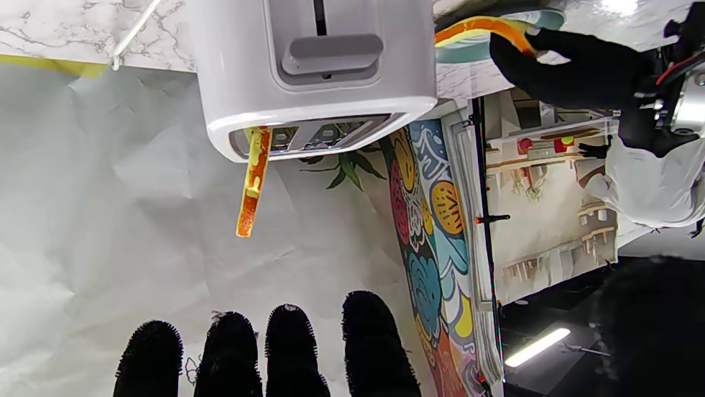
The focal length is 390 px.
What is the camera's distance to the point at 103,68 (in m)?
0.776

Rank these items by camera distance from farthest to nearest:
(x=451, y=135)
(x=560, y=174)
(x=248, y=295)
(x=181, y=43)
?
1. (x=560, y=174)
2. (x=451, y=135)
3. (x=248, y=295)
4. (x=181, y=43)

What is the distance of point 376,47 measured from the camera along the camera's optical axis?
185mm

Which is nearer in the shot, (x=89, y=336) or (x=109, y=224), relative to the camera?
(x=89, y=336)

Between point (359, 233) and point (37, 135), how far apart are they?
77.1 centimetres

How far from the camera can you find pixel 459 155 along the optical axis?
1.460 meters

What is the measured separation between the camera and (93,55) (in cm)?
46.7

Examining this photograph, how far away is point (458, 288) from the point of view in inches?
53.58

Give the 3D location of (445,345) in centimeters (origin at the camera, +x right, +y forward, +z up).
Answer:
(29.9, 129.8, -48.0)

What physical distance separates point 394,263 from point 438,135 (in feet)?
1.661

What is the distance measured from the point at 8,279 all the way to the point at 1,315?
6.1cm

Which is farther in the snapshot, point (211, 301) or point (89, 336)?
point (211, 301)

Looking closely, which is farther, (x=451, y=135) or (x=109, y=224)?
(x=451, y=135)

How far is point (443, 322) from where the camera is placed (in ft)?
4.272

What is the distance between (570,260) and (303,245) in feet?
10.007

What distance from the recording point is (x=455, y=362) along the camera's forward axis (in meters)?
1.319

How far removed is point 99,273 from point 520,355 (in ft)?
15.349

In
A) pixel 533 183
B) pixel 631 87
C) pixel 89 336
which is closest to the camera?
pixel 631 87

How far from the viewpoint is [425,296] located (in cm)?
126.3

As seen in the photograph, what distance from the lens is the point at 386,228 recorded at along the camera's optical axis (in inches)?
47.14

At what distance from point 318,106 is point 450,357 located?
1.292 meters

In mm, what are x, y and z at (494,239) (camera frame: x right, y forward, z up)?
(950, 2781, -286)

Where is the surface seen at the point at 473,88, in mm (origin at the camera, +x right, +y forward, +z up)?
(285, 991, 261)
